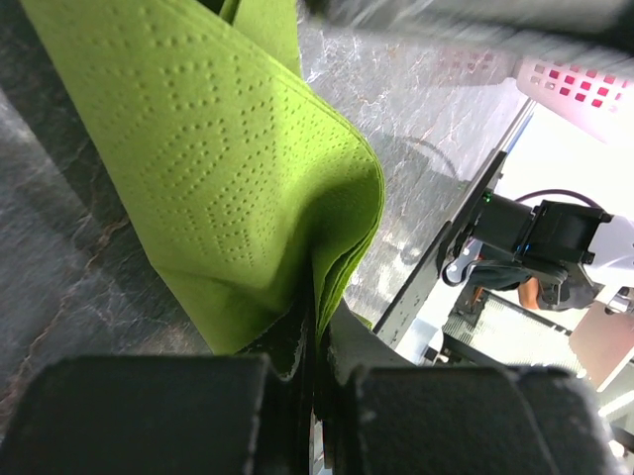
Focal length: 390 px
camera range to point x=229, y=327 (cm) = 12
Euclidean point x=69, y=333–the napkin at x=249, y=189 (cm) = 5
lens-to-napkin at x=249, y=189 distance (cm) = 9
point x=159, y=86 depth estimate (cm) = 6
